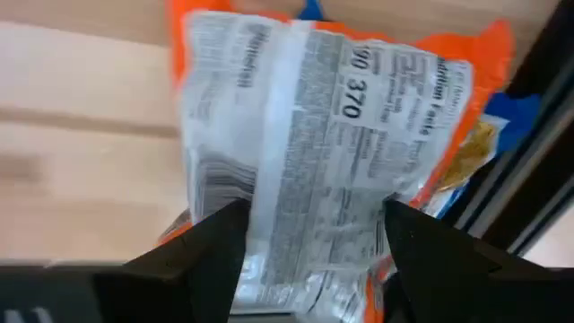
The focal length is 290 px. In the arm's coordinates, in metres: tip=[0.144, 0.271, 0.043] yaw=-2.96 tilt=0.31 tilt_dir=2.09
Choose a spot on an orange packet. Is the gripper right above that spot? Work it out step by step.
Orange packet: pixel (314, 117)
Where the gripper would land: (318, 213)
Error right in the picture: about -0.002 m
Error up in the picture: about 0.037 m
Picture right, in the arm's axes = (cos(yaw), sin(yaw)) = (cos(-2.96), sin(-2.96)) = (-0.984, -0.181)
Picture up, in the arm's axes = (-sin(yaw), cos(yaw)) = (0.181, -0.984)
Move = error right * picture right + error up * picture up = -0.002 * (-0.984, -0.181) + 0.037 * (0.181, -0.984) = (0.009, -0.036) m
New position = tip + move = (0.144, 0.271) + (0.009, -0.036) = (0.153, 0.235) m
Distance to move = sqrt(0.009^2 + (-0.036)^2) = 0.037 m
Lined up (within 0.02 m)? 0.037 >= 0.02, so no
